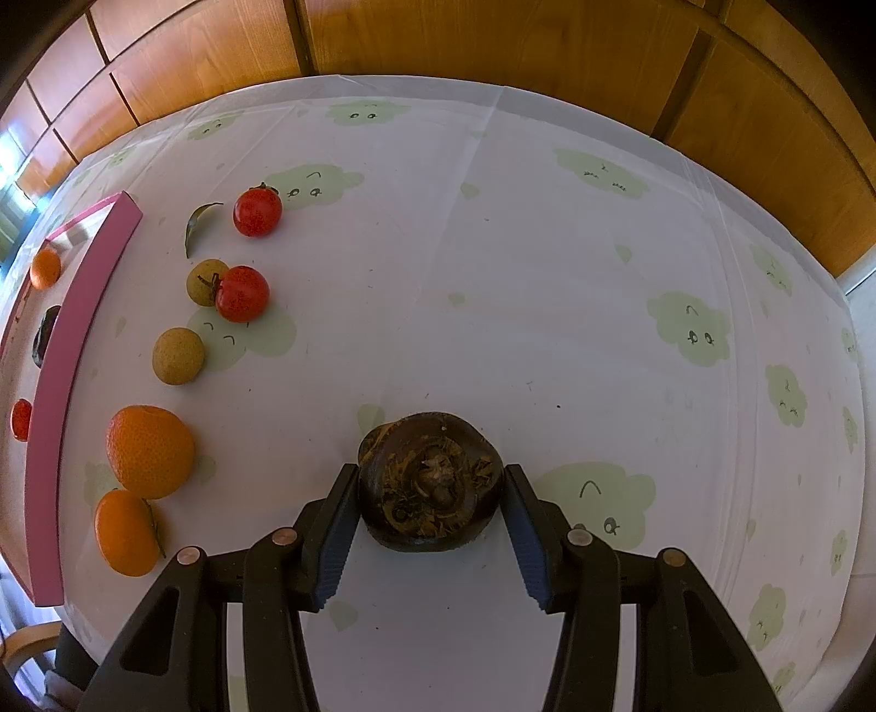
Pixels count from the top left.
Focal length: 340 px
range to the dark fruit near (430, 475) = 4.0 inches
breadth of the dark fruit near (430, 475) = 1.9 inches
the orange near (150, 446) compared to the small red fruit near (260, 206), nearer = The orange
